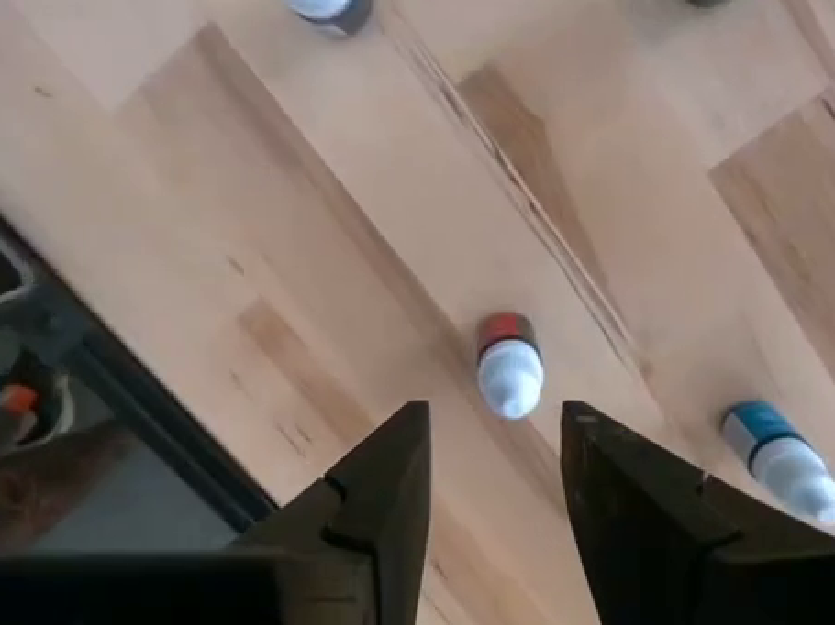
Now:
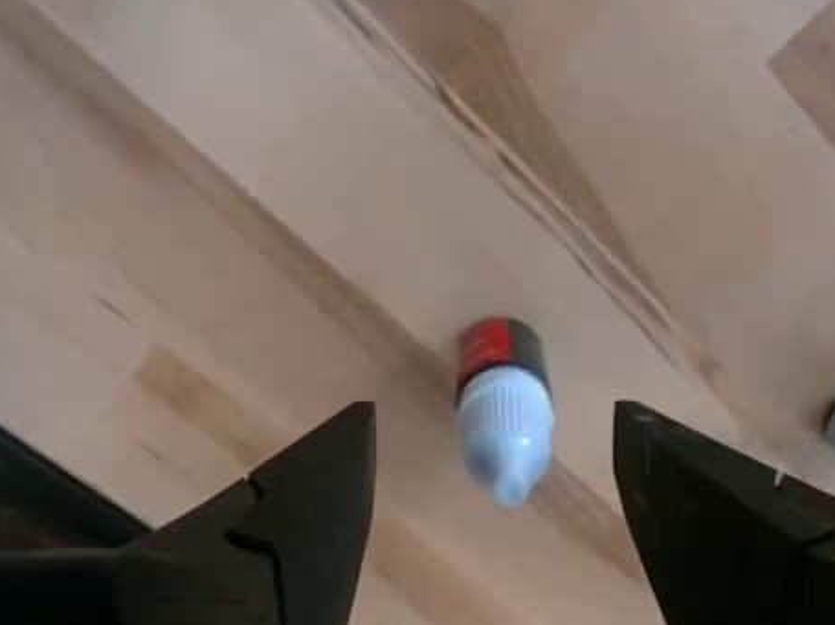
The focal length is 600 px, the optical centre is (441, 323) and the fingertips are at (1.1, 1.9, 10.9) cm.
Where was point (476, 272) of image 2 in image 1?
[497, 277]
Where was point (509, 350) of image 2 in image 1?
[516, 332]
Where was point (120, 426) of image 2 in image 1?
[219, 355]
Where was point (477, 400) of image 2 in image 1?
[496, 357]
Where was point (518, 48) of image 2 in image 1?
[553, 137]
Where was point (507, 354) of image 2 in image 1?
[515, 333]
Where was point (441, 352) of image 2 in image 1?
[466, 331]
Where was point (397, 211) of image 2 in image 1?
[453, 227]
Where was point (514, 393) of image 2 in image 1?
[520, 356]
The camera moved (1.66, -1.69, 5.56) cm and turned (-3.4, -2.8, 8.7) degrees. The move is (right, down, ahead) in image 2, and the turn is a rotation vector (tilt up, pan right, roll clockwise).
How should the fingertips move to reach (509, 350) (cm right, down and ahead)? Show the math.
Match in image 1: (516, 332)
Lens distortion: small
Corrected for the turn = (516, 332) rotated by (3.4, 2.8, -8.7) degrees = (544, 283)
Disparity in y = 283 - 350 = -67 px
Pixels from centre = 283 - 323 = -40 px
Depth = (focal length * move down - pixels from centre * move ahead) / disparity = (600 * (-1.69) - (-40) * 5.56) / (-67) = (-1014 - (-222.4)) / (-67) = -791.6 / (-67) = 11.8 cm
Right of the camera = (x - centre x) * depth / focal length = (509 - 441) * 11.8 / 600 = 1.3 cm
Down from the camera = (y - centre y) * depth / focal length = (350 - 323) * 11.8 / 600 = 0.5 cm
From the fingertips = (right, down, depth) - fingertips = (1.3, 0.5, 11.8) - (1.1, 1.9, 10.9) = (0.2, -1.4, 0.9) cm
Would closing now pinch that exact spot? maybe
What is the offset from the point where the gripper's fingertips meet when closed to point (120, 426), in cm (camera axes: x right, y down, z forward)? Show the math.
Match in image 1: (219, 355)
Lens distortion: small
Corrected for the turn = (219, 355) rotated by (3.4, 2.8, -8.7) degrees = (257, 350)
Disparity in x = 257 - 120 = 137 px
Pixels from centre = 257 - 441 = -184 px
Depth = (focal length * move right - pixels from centre * move ahead) / disparity = (600 * 1.66 - (-184) * 5.56) / 137 = (996 - (-1023.04)) / 137 = 2019.04 / 137 = 14.7 cm
Right of the camera = (x - centre x) * depth / focal length = (120 - 441) * 14.7 / 600 = -7.9 cm
Down from the camera = (y - centre y) * depth / focal length = (426 - 323) * 14.7 / 600 = 2.5 cm
From the fingertips = (right, down, depth) - fingertips = (-7.9, 2.5, 14.7) - (1.1, 1.9, 10.9) = (-9.0, 0.6, 3.8) cm
Would closing now pinch that exact spot? no
